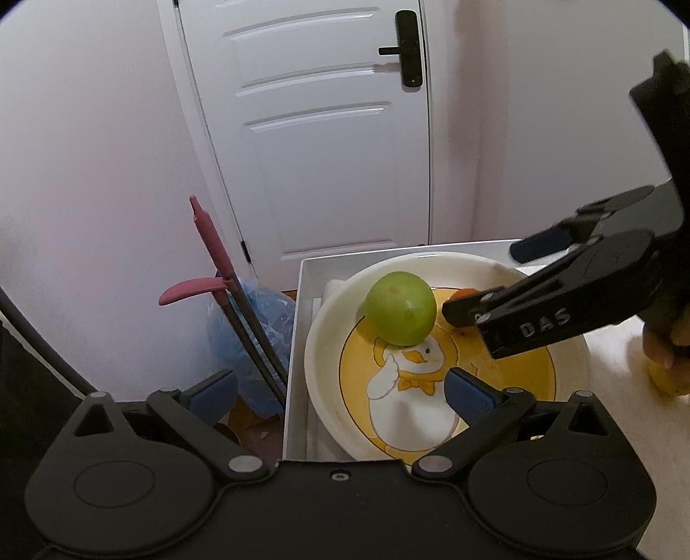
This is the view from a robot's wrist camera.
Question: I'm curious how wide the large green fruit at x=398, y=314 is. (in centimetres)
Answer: Approximately 5.3 cm.

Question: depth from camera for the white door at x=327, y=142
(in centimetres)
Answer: Approximately 100.4 cm.

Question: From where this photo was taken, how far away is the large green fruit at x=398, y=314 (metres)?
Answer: Approximately 0.210 m.

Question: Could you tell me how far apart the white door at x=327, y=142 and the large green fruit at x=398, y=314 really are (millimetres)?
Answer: Approximately 965 mm.

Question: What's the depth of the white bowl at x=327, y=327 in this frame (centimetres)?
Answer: Approximately 22.7 cm.

